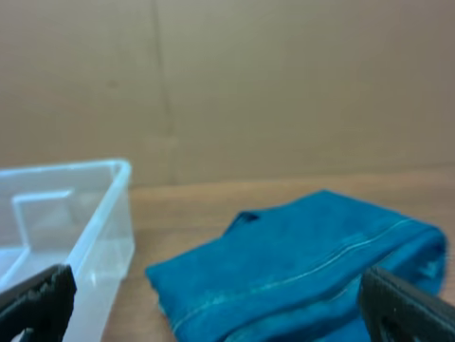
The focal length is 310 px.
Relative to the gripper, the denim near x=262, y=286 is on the right.
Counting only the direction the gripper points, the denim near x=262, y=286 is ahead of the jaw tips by 15.7 cm.
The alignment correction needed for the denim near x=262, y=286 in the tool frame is 4.4 cm right and 15.9 cm down.
